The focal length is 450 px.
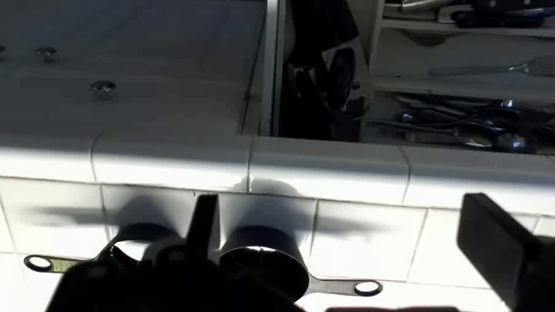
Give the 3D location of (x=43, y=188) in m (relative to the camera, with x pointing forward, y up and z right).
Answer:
(0.459, -0.035, -0.245)

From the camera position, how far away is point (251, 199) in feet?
1.50

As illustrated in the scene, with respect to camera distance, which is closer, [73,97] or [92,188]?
[92,188]

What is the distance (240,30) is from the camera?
2.980 feet

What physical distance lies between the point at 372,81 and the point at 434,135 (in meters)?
0.12

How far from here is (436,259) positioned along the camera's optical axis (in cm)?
48.7

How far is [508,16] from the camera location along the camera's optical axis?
536 millimetres

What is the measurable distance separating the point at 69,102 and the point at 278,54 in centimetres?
26.2

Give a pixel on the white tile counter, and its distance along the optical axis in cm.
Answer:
[47,191], 46.1 cm

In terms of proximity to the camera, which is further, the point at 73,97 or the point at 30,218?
the point at 73,97

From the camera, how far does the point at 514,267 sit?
0.427 ft

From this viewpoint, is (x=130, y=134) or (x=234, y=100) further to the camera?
(x=234, y=100)

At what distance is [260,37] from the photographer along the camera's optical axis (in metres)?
0.87

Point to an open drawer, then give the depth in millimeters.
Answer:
(276, 23), 496 millimeters

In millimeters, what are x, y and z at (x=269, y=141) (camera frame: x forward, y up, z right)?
(461, 14, -9)

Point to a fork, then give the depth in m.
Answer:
(505, 69), 0.570 m

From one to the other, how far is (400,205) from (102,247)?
1.076 ft

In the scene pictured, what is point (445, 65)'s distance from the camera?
569mm

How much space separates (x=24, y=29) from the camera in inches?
32.10
